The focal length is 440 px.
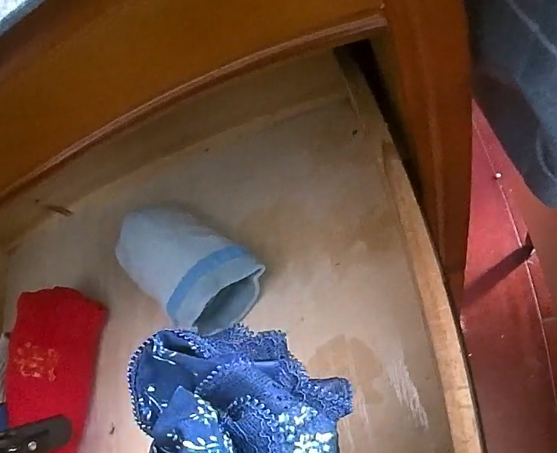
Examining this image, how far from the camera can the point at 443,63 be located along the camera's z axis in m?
0.153

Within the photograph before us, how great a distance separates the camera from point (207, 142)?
33.3 centimetres

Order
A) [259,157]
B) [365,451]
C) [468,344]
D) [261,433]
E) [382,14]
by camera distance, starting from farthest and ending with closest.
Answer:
[468,344]
[259,157]
[365,451]
[382,14]
[261,433]

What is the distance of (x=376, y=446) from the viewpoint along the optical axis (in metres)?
0.200

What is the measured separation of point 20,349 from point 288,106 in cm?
25.0

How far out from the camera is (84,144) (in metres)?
0.167

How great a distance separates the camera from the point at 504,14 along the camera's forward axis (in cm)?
12.1

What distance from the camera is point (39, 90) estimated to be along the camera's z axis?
132mm

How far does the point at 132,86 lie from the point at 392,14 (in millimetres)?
92

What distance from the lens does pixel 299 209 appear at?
0.280m

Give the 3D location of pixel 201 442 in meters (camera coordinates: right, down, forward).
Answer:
(-0.014, 0.040, 0.074)

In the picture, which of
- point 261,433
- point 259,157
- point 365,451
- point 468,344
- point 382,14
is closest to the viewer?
point 261,433

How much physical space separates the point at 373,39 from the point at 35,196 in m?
0.287

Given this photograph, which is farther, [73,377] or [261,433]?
[73,377]

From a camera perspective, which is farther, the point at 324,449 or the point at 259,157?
the point at 259,157

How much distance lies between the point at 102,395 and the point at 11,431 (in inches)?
3.77

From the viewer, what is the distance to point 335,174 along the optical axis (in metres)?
0.283

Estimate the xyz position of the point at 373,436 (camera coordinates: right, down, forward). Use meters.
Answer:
(0.051, 0.104, 0.203)

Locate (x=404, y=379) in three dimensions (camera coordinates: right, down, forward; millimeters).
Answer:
(67, 76, 212)

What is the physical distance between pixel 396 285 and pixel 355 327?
3.3 cm

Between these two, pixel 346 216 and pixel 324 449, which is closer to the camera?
pixel 324 449

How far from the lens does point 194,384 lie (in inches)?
3.61

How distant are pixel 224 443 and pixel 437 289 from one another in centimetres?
11.2
